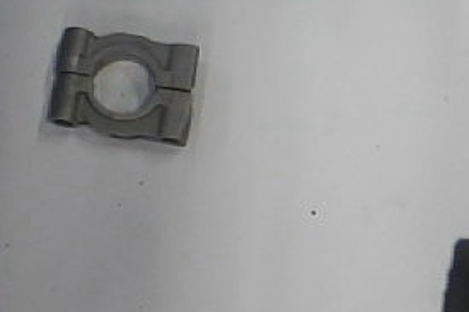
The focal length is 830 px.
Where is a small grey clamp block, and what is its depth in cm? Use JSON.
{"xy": [164, 118], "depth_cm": 31.1}
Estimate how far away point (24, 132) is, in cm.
32.0
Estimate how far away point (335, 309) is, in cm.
30.2
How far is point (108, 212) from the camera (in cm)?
31.1
